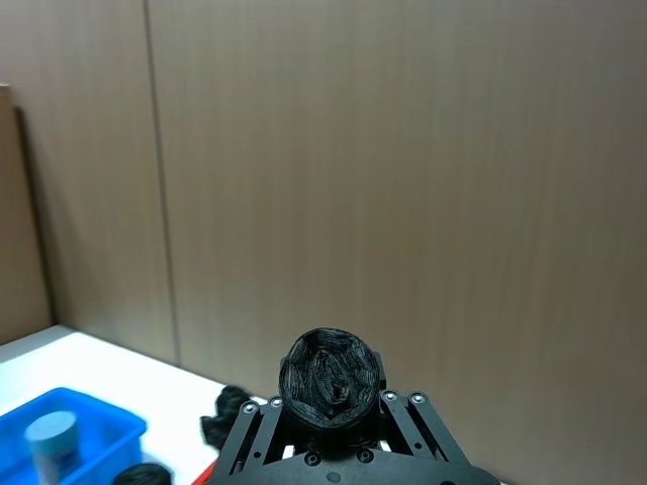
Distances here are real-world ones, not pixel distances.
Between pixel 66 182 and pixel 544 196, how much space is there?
0.83 meters

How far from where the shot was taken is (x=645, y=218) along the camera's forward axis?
0.37 meters

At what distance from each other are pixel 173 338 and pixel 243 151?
389mm

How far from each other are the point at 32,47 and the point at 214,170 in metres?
0.47

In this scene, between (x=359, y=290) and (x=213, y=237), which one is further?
(x=213, y=237)

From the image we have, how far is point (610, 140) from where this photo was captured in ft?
1.21

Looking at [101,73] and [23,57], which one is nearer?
[101,73]

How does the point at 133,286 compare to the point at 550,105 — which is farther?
the point at 133,286

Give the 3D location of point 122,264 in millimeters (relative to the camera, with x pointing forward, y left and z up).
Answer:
(762, 382, -41)

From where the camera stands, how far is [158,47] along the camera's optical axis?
60.0 centimetres

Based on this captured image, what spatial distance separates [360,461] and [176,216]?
2.033 feet

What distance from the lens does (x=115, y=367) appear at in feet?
2.44

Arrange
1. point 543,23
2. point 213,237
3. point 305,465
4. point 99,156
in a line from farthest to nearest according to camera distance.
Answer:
point 99,156 → point 213,237 → point 543,23 → point 305,465

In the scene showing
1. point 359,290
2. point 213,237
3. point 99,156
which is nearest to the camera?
point 359,290

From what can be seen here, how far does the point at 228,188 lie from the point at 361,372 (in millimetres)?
504

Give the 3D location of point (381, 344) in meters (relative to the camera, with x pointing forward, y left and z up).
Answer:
(0.533, -0.080, -0.135)

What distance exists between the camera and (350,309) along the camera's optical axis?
0.54 meters

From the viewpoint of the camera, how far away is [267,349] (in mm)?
633

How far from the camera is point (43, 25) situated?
0.71 m

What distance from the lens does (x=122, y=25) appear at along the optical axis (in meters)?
0.62

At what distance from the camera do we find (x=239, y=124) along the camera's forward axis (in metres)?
0.57

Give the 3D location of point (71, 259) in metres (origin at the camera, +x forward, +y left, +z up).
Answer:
(0.839, 0.532, -0.034)

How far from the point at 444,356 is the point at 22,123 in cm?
91.0
